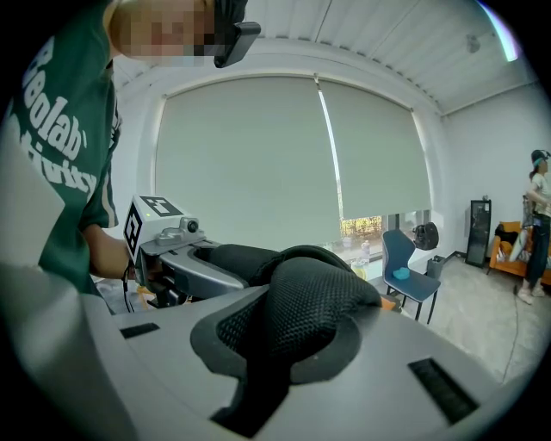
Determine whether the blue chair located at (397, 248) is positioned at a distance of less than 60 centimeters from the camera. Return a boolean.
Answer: False
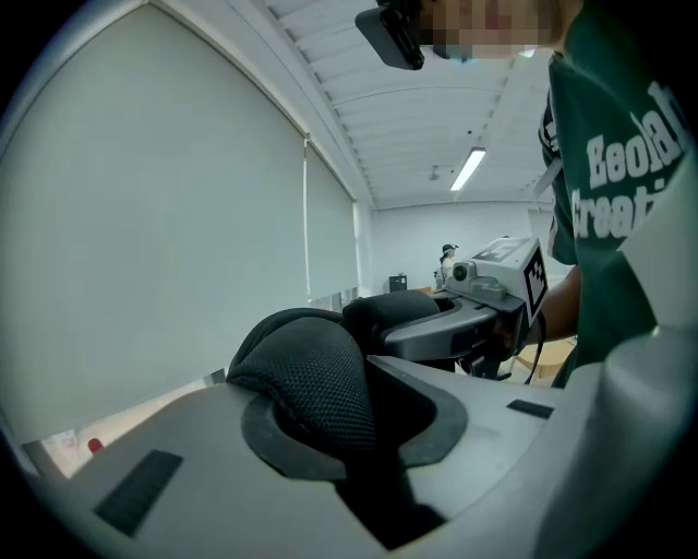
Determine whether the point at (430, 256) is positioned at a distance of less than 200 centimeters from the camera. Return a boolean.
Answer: False
